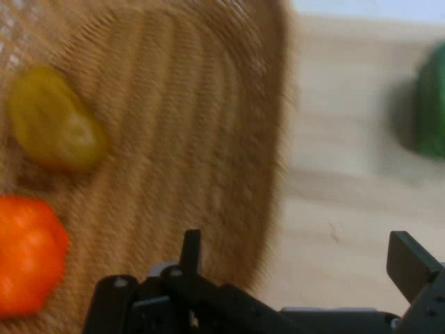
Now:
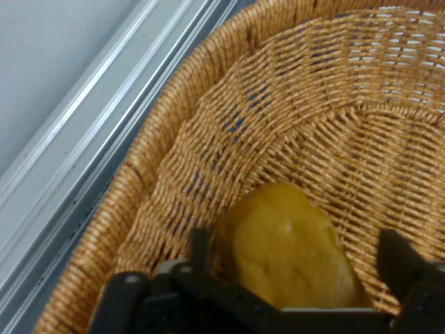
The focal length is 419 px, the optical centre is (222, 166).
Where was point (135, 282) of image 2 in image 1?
on the gripper
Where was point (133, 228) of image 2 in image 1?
out of view
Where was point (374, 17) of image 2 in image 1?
out of view
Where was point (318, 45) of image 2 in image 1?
out of view
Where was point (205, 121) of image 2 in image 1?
out of view
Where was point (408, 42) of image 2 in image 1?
out of view
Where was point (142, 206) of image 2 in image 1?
out of view
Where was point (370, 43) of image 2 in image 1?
out of view
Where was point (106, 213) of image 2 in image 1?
out of view
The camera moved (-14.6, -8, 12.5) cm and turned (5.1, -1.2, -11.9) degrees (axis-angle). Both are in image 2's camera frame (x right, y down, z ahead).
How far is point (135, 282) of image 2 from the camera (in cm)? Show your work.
Same point in image 1: it moves with the camera, so can't triangulate
Depth by eye ≈ 12.2 cm
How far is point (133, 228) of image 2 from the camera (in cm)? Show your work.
Same point in image 1: out of view, so can't triangulate
Depth by eye ≈ 18.9 cm
